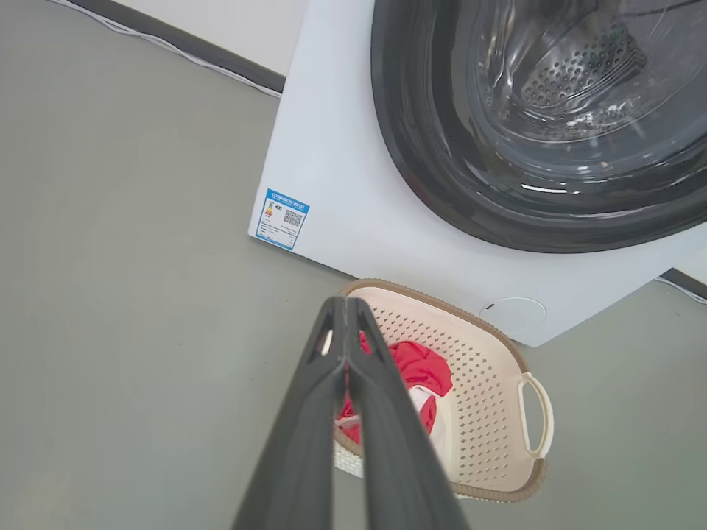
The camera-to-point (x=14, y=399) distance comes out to 16.2 inches.
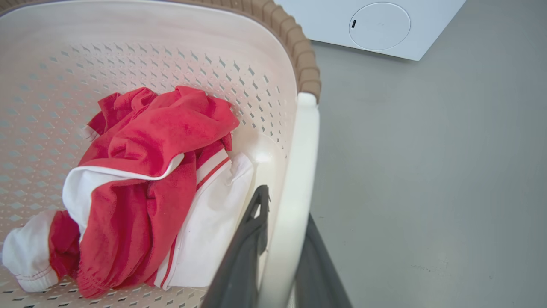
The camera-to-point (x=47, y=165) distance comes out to 8.0 inches.
